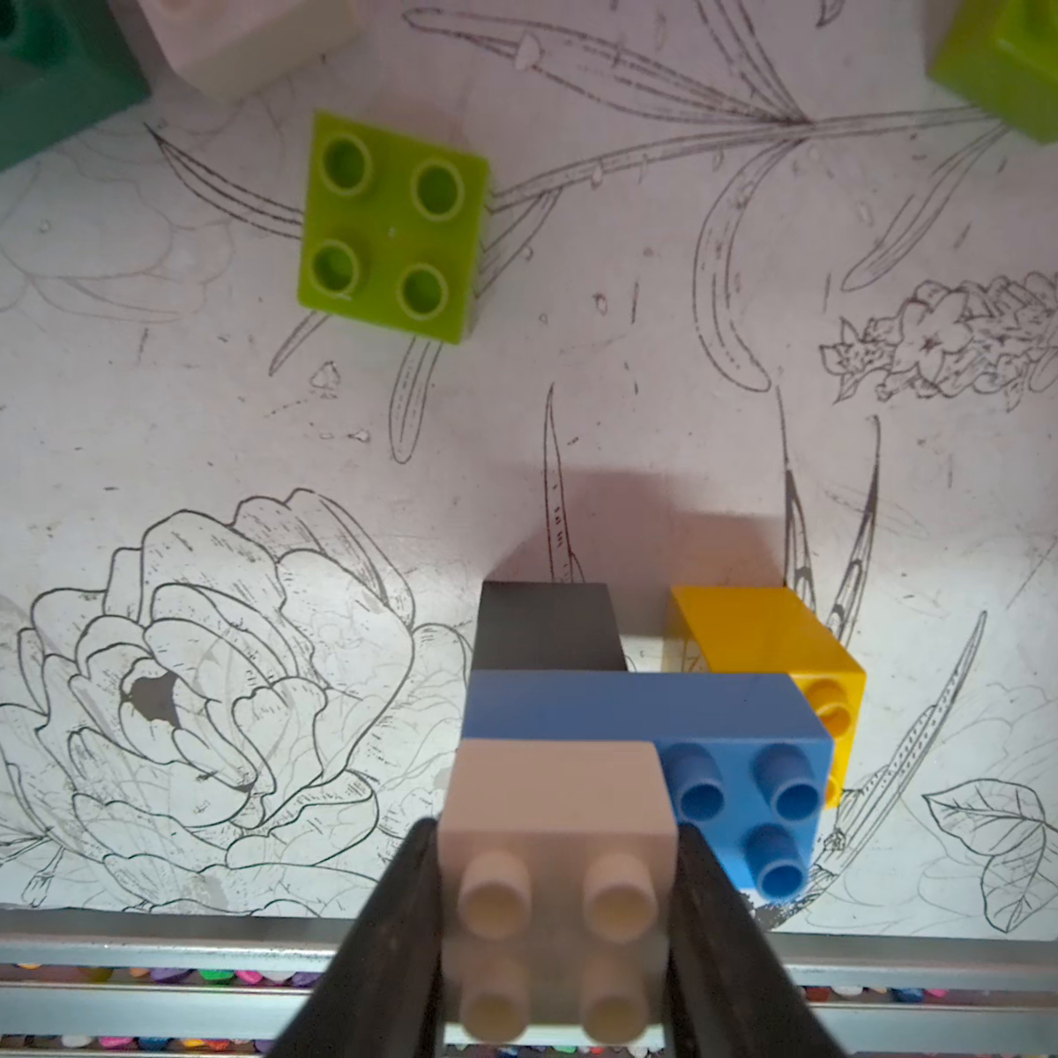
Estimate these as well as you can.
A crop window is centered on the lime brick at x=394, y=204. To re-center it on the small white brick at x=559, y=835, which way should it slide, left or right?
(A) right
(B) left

A

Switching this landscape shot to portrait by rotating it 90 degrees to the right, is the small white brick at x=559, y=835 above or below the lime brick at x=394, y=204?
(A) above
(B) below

B

